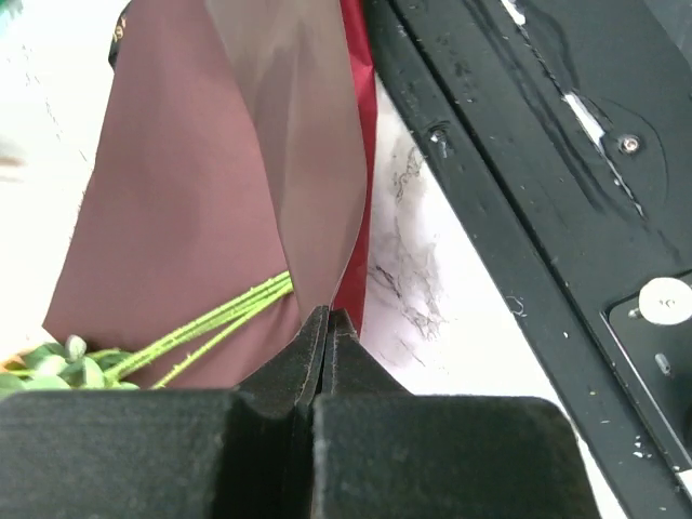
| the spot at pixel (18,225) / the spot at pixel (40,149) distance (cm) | 11.8 |
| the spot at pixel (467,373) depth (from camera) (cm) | 31.1 |
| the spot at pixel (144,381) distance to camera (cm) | 43.1 |
